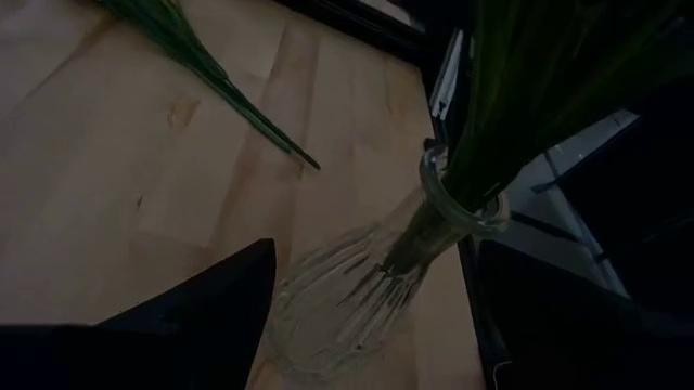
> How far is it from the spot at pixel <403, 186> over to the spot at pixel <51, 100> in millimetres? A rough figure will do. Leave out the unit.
277
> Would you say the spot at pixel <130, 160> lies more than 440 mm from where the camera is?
No.
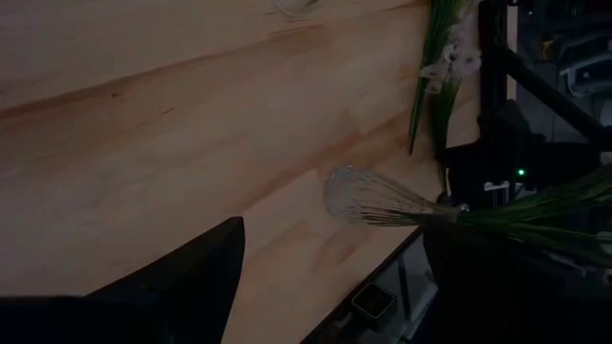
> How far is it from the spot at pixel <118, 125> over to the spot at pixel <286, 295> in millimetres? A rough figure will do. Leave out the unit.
245
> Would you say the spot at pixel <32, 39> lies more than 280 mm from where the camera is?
No.
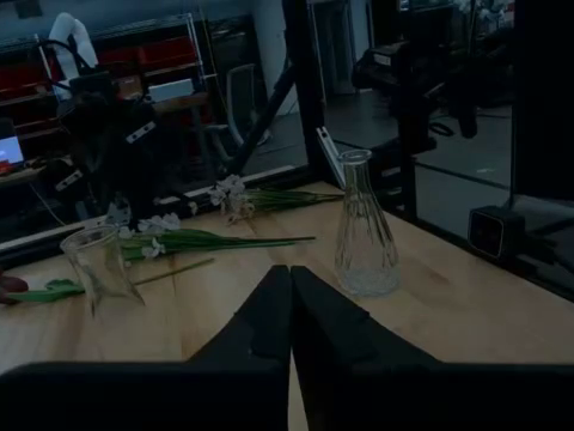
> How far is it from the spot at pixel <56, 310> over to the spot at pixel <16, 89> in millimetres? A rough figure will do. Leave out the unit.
4010
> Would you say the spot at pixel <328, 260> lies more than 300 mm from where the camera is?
Yes.
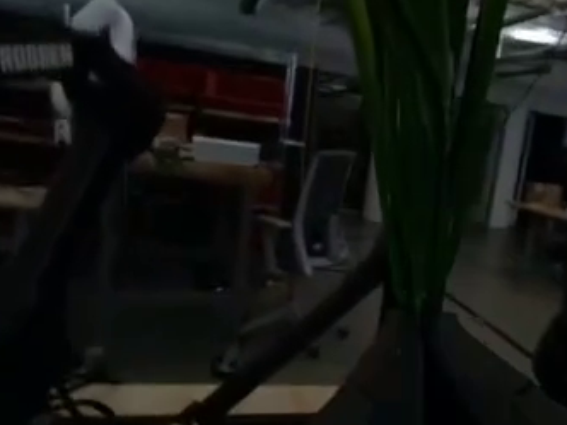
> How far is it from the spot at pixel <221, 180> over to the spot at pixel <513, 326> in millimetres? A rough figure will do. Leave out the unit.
2245
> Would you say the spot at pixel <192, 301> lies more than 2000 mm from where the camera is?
Yes.
